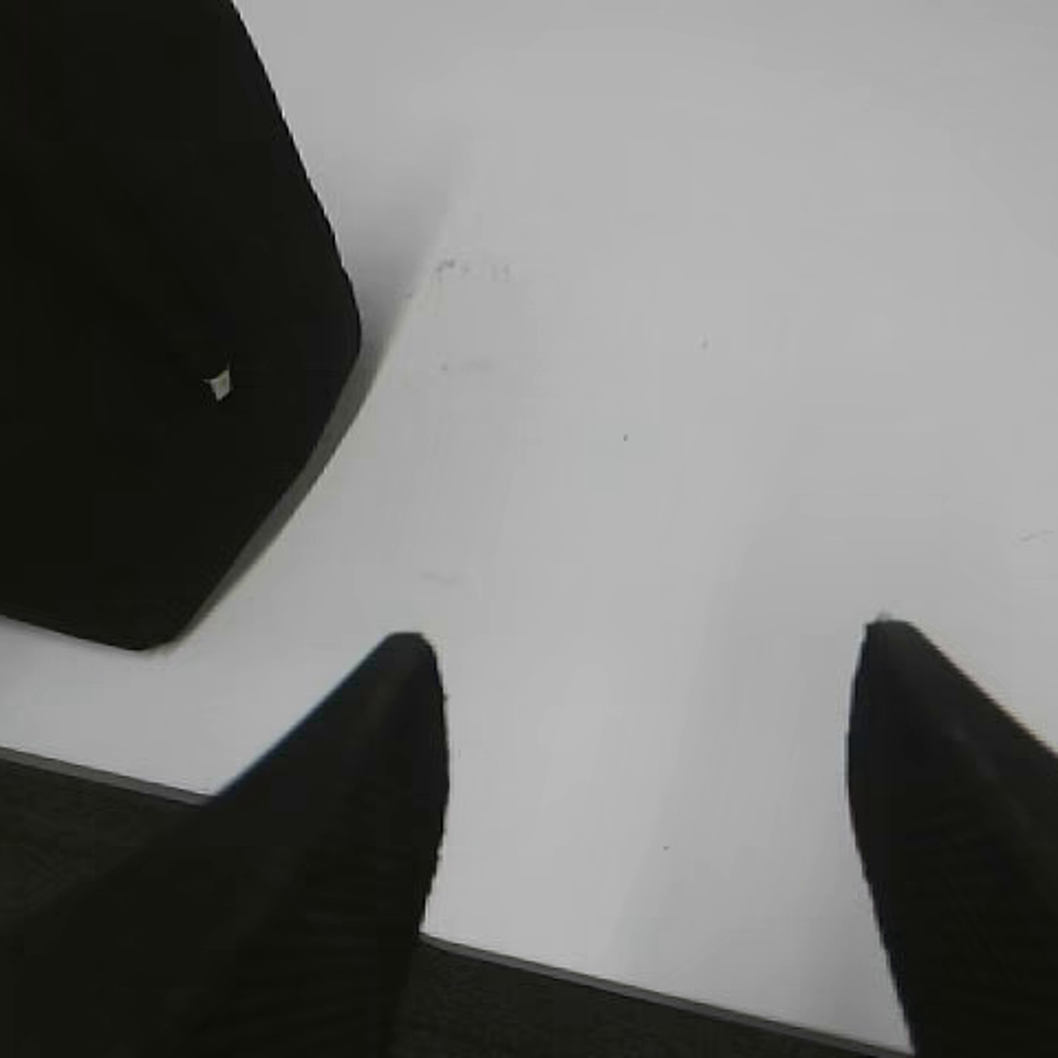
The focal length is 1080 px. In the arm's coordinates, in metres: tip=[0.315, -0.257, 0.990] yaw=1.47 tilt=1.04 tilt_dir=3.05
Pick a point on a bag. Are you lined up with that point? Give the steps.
Bag: at (157, 320)
Going straight down, the gripper lands at: (656, 1029)
Gap right in the image ≈ -0.146 m
Gap up in the image ≈ 0.183 m
Image right, in the arm's axes = (cos(yaw), sin(yaw)) = (cos(1.47), sin(1.47)) = (0.101, 0.995)
Image up, in the arm's axes = (-sin(yaw), cos(yaw)) = (-0.995, 0.101)
Move = gap right * image right + gap up * image up = -0.146 * (0.101, 0.995) + 0.183 * (-0.995, 0.101) = (-0.197, -0.127) m
Goal = tip + move = (0.315, -0.257) + (-0.197, -0.127) = (0.118, -0.384) m
Length of the move = sqrt((-0.197)^2 + (-0.127)^2) = 0.234 m
Lined up (within 0.02 m)? 0.234 >= 0.02, so no
